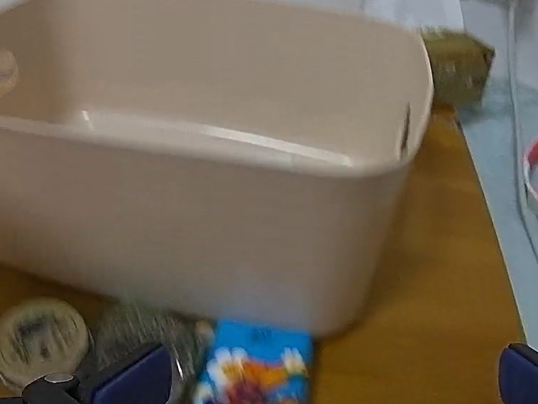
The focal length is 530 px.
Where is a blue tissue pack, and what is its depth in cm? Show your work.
Pixel: (250, 397)
Opposite edges: (198, 384), (305, 403)
Apparent size = √((305 - 198)² + (403 - 384)²) = 109 px
Physical size ≈ 5.0 cm
Depth = focal length · physical size / apparent size = 530 · 5.0 / 109 = 24.3 cm
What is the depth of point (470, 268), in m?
0.350
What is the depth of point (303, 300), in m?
0.249
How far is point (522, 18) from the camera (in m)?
0.610
